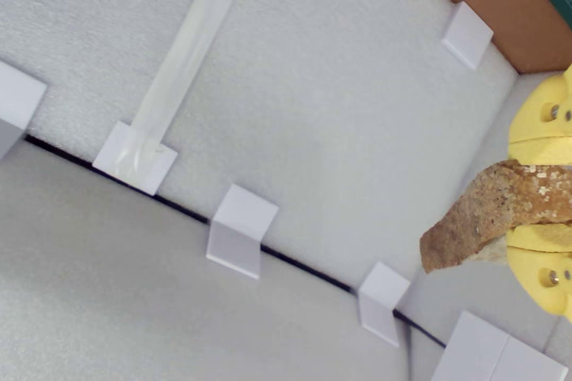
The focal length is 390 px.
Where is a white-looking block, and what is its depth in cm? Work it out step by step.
Pixel: (466, 37)
Endpoints: (451, 52), (481, 19)
Apparent span = sqrt((481 - 451)**2 + (52 - 19)**2) = 45 px
Physical span ~ 6.4 cm
Depth = focal length * physical span / apparent span = 390 * 6.4 / 45 = 55.5 cm
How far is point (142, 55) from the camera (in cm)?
42.0
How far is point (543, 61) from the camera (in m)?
0.556
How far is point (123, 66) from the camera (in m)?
0.417
